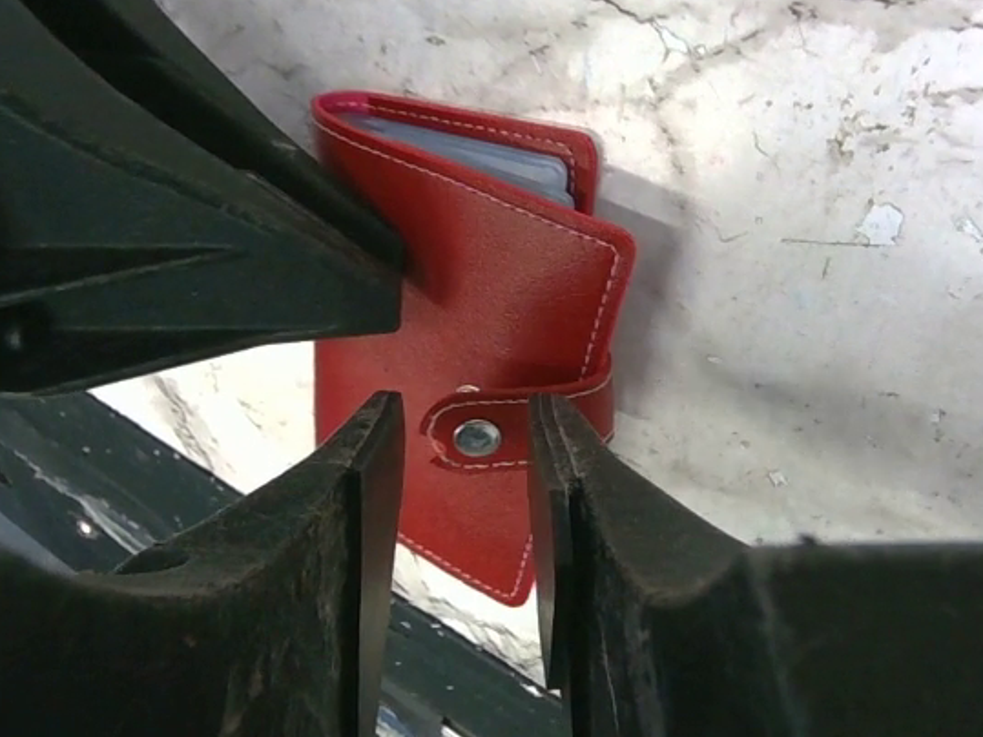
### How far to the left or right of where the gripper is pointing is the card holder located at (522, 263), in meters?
0.01 m to the right

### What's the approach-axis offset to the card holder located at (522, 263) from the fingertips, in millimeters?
about 27 mm

